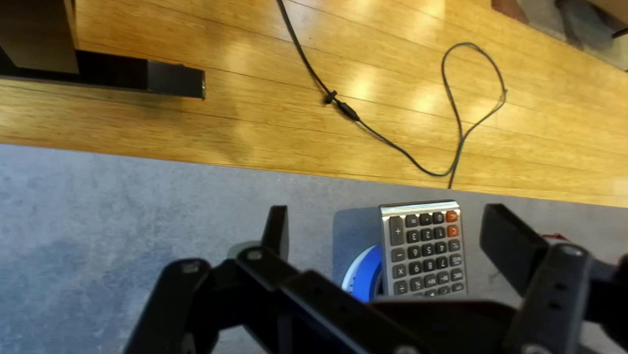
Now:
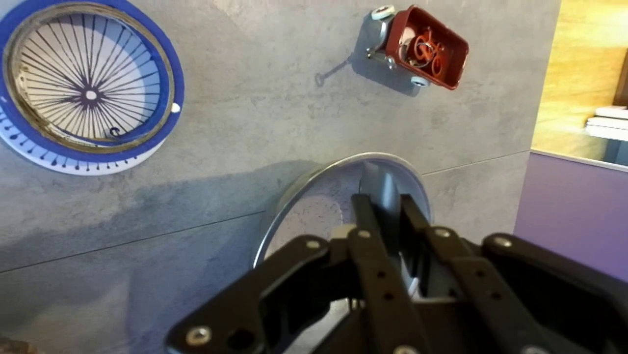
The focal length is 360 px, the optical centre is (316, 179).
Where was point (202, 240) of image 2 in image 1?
out of view
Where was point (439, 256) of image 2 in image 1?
on the gripper
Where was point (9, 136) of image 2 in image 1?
hidden
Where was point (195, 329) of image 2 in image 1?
on the gripper
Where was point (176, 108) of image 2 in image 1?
hidden
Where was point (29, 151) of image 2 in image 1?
hidden
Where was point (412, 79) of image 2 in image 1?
hidden
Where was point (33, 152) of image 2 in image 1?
hidden
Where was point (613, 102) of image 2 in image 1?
out of view
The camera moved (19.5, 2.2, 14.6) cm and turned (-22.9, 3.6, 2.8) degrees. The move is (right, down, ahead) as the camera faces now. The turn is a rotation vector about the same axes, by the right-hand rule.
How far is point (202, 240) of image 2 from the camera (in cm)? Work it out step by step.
Same point in image 1: out of view, so can't triangulate
Depth by eye ≈ 31.1 cm
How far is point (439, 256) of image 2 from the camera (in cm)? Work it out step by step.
Same point in image 1: it moves with the camera, so can't triangulate
Depth by eye ≈ 11.2 cm
